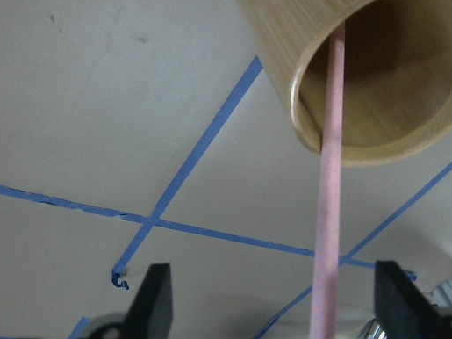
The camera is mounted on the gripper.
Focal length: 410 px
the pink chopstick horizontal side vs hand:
right
